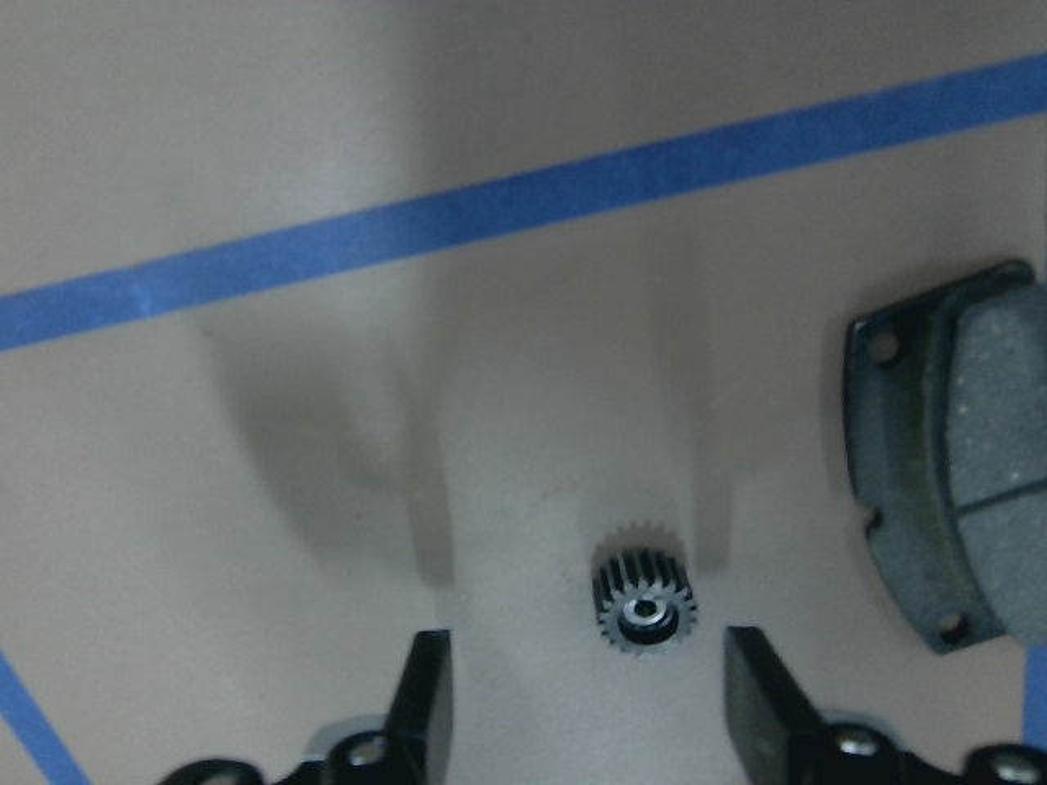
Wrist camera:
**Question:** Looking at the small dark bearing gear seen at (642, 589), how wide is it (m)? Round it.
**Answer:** about 0.02 m

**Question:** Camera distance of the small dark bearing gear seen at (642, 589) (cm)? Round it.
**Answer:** about 16 cm

